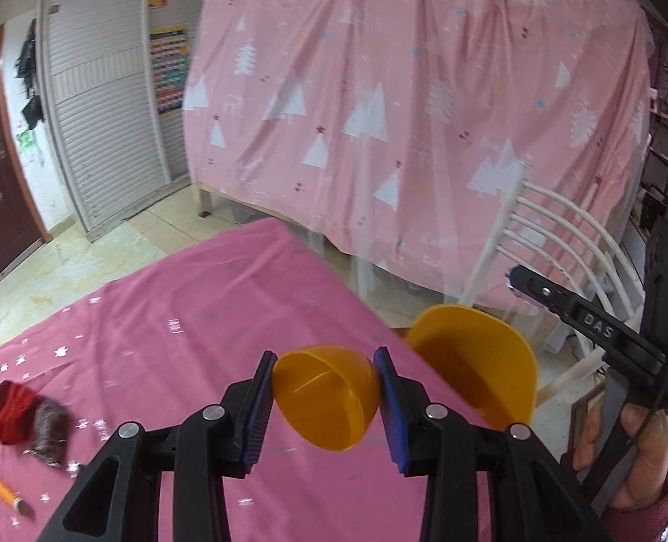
Point x=399, y=353 — depth? Report lengths in centimeters. A rough figure will do.

approximately 23 centimetres

Point x=469, y=282 — depth? Report lengths in centimeters. A rough figure will do.

approximately 58 centimetres

Point x=443, y=368 — depth? Report lengths in centimeters. A rough figure will do.

approximately 50 centimetres

Point x=485, y=196 — depth? Report lengths in centimeters. A rough figure will do.

approximately 91 centimetres

Point x=117, y=375 — depth? Report lengths in centimeters. A rough figure will do.

approximately 18 centimetres

Point x=205, y=74 — depth? Report lengths in centimeters. A rough figure will do.

approximately 112 centimetres

